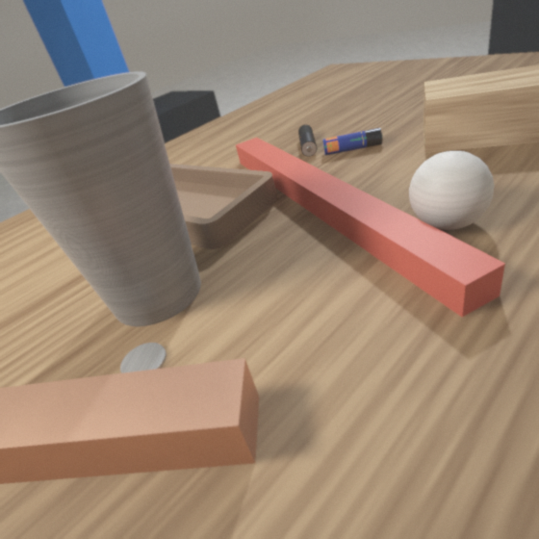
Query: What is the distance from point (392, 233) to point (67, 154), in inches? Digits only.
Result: 6.0
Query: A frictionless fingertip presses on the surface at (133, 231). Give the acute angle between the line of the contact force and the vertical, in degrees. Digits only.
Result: 84
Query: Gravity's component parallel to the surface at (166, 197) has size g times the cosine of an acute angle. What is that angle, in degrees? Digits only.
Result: 6
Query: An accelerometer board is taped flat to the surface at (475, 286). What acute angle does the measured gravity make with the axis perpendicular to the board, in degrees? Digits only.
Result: 89
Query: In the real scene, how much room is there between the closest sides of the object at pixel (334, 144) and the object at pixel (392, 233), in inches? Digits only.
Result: 1.4
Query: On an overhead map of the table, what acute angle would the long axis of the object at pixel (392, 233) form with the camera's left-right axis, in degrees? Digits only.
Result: 64
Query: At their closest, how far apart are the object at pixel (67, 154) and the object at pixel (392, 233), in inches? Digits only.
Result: 3.5
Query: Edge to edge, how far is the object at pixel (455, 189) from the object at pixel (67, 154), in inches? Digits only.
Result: 4.9
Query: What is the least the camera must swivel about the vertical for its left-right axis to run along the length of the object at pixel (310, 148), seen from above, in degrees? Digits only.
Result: 90
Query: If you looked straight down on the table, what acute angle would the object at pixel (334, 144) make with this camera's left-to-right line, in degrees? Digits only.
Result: 1
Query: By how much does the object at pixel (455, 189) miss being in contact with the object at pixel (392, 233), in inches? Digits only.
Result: 0.3
